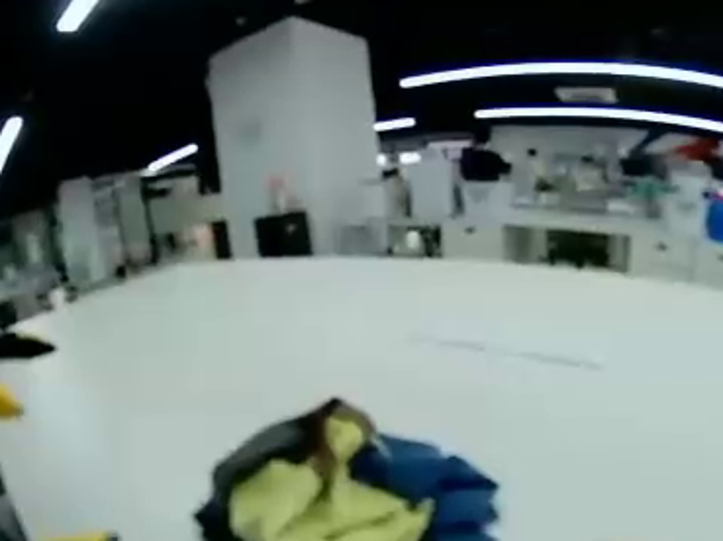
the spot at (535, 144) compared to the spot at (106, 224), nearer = The spot at (106, 224)
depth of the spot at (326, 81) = 309 centimetres
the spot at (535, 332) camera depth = 62 centimetres
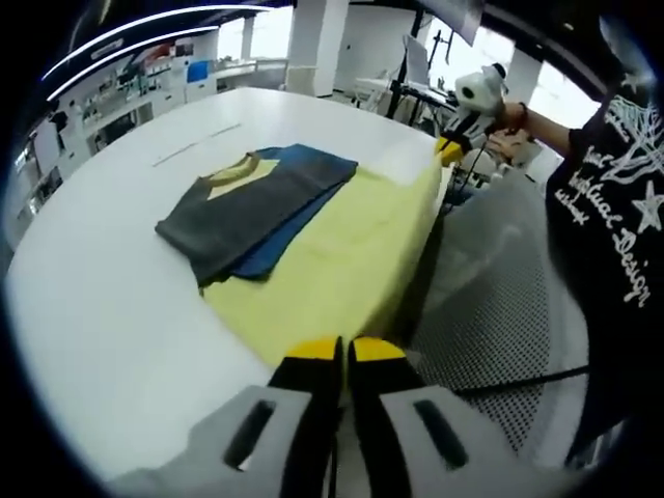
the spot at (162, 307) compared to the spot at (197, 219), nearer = The spot at (162, 307)
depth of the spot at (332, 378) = 8 centimetres
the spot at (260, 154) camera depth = 39 centimetres
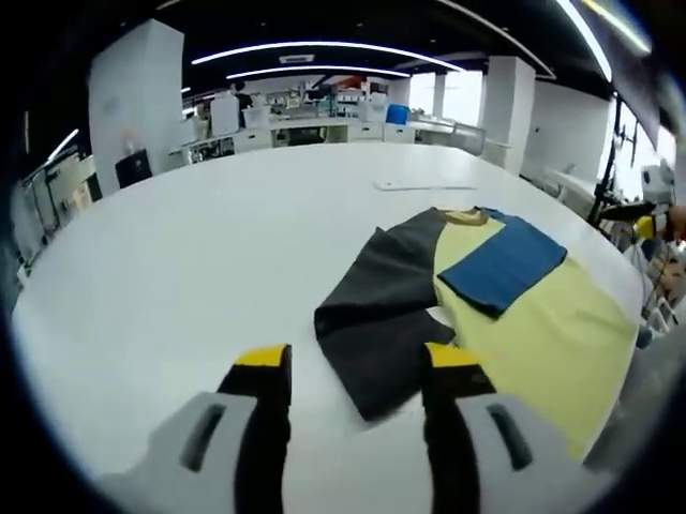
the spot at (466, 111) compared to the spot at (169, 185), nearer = The spot at (169, 185)
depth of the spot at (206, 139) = 173 centimetres
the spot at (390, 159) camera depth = 72 centimetres
